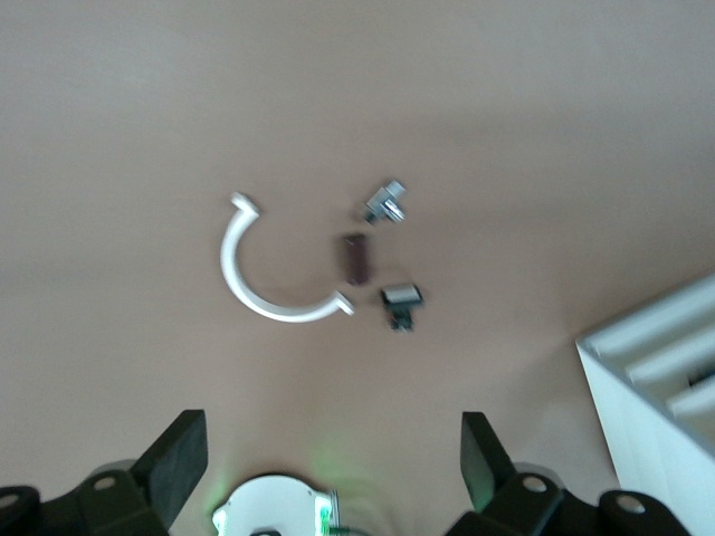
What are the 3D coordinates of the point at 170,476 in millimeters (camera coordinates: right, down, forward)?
(-55, 58, 123)

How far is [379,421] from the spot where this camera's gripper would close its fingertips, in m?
0.53

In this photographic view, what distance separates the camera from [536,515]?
0.306 ft

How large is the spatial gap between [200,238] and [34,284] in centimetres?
20.5

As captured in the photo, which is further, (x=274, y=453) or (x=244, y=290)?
(x=274, y=453)

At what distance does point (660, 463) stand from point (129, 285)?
2.331 ft

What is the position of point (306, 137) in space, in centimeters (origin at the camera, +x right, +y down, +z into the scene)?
(-6.1, -15.2, 48.7)

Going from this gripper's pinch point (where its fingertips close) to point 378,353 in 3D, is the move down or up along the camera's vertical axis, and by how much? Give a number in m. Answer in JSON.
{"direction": "down", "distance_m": 0.052}

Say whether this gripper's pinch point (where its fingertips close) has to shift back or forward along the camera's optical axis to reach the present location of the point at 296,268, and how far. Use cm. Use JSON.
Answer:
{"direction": "forward", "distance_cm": 38.3}

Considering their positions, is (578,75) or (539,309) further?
(539,309)

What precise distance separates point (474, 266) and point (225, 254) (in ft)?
1.05

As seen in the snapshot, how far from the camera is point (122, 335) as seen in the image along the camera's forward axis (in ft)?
1.81

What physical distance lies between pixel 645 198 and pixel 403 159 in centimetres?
33.5

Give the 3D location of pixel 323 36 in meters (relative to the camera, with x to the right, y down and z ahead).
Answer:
(-0.039, -0.247, 0.449)

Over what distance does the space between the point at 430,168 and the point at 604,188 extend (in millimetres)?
238

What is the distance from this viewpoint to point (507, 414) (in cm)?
69.1

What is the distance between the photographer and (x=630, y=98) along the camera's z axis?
1.697 feet

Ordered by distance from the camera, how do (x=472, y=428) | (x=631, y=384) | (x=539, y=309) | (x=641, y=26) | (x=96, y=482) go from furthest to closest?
(x=539, y=309), (x=631, y=384), (x=641, y=26), (x=472, y=428), (x=96, y=482)

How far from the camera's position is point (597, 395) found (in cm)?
66.1

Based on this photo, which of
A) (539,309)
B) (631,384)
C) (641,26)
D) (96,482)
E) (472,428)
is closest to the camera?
(96,482)

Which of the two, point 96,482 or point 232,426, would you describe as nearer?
point 96,482

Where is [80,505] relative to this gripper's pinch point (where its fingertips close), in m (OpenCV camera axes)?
(-0.054, -0.009, -0.066)

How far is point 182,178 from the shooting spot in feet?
1.60

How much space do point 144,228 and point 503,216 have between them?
439 mm

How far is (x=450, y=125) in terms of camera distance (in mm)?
503

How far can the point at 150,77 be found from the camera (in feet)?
1.46

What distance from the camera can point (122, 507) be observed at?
0.10m
